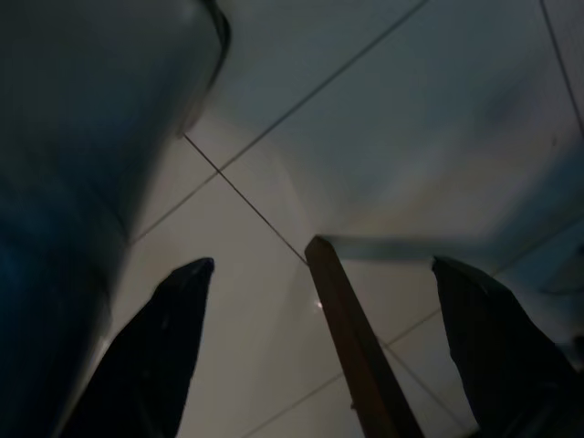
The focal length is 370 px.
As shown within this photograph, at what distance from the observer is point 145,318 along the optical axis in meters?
0.077

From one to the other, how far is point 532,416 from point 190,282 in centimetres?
7.6

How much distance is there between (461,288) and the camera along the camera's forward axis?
0.095 m

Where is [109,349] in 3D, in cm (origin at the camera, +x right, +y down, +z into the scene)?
(-3.4, 2.5, 7.0)

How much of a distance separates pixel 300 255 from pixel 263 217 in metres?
0.099

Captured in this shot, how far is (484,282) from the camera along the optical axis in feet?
0.289

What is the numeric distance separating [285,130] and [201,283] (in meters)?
0.460

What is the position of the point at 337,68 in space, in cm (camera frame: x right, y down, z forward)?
(6.2, -19.9, 50.4)

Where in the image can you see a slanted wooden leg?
(351, 347)

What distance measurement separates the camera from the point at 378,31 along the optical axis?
19.21 inches

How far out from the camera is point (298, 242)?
63.8 cm

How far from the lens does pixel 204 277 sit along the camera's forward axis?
4.13 inches

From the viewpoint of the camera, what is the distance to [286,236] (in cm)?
63.1

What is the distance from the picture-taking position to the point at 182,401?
83mm
